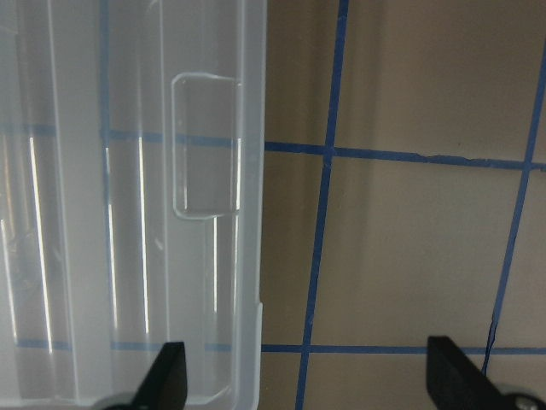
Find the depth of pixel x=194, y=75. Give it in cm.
40.4 centimetres.
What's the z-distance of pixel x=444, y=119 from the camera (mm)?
438 millimetres.
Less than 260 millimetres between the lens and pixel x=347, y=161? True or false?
False.
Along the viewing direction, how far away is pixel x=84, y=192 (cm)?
41.6 centimetres.
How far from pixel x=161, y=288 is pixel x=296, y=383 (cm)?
20.4 centimetres.
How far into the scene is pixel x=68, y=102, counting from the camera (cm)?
39.6 centimetres.
